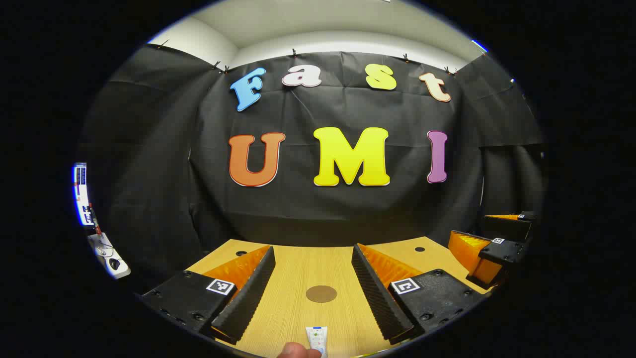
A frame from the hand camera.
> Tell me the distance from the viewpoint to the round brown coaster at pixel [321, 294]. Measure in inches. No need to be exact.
14
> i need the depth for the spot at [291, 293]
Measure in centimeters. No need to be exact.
35
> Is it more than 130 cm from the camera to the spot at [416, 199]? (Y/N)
N
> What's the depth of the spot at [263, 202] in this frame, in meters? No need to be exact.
0.67
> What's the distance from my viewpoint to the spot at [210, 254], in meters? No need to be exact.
0.48
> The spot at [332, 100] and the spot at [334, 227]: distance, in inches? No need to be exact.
26
